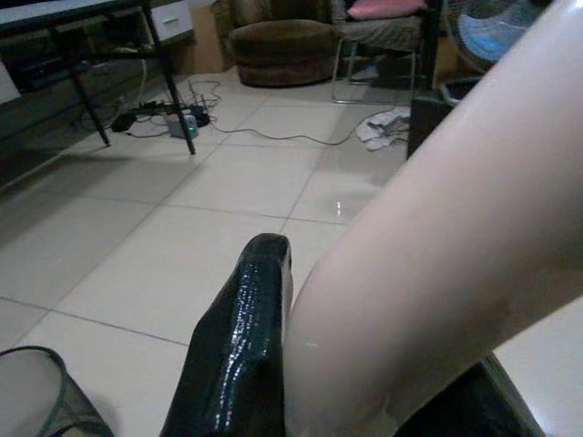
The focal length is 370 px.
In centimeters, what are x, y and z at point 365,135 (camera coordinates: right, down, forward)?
(29.6, -32.4, 149.1)

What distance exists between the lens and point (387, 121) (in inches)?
57.20

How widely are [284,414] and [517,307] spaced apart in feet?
0.14

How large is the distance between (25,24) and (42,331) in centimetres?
75.0

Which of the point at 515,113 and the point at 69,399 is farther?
the point at 69,399

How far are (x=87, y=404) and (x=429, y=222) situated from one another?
0.75 meters

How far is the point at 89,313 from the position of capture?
93.2cm

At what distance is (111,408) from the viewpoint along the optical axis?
29.40 inches

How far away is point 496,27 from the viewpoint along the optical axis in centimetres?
89.5

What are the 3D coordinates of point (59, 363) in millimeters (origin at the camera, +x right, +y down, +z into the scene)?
(-367, 234, 582)

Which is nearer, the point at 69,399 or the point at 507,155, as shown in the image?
the point at 507,155

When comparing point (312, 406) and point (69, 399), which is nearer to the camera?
point (312, 406)

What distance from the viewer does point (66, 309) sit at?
95.6cm

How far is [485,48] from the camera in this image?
926 millimetres

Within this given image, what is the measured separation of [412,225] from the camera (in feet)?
0.20

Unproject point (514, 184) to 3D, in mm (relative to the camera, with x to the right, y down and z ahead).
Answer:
(32, -4, 53)

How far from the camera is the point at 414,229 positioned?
0.06m

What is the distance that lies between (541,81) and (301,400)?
0.199 ft

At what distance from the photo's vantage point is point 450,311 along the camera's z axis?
0.06m
